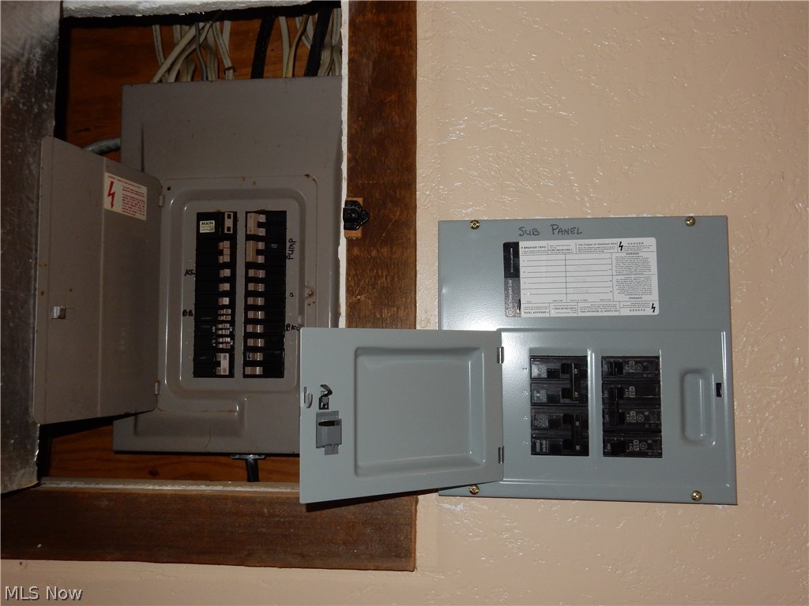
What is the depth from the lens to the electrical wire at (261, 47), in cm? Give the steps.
Opposite edges: (269, 15), (255, 79)
Real size across the view ≈ 9.8 cm
Size in pixels = √((269 - 255)² + (79 - 15)²) = 66 px
Focal length ≈ 700 px
Depth = focal length × real size / size in pixels = 700 × 9.8 / 66 = 103.9 cm
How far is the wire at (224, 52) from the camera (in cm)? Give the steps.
Opposite edges: (221, 21), (225, 79)
Real size across the view ≈ 8.8 cm
Size in pixels = √((225 - 221)² + (79 - 21)²) = 58 px
Depth = focal length × real size / size in pixels = 700 × 8.8 / 58 = 106.2 cm
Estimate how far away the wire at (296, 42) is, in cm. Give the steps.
Opposite edges: (305, 14), (287, 77)
Real size across the view ≈ 9.6 cm
Size in pixels = √((305 - 287)² + (77 - 14)²) = 66 px
Depth = focal length × real size / size in pixels = 700 × 9.6 / 66 = 101.8 cm
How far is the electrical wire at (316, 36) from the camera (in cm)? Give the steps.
Opposite edges: (326, 5), (310, 76)
Real size across the view ≈ 10.8 cm
Size in pixels = √((326 - 310)² + (76 - 5)²) = 73 px
Depth = focal length × real size / size in pixels = 700 × 10.8 / 73 = 103.6 cm
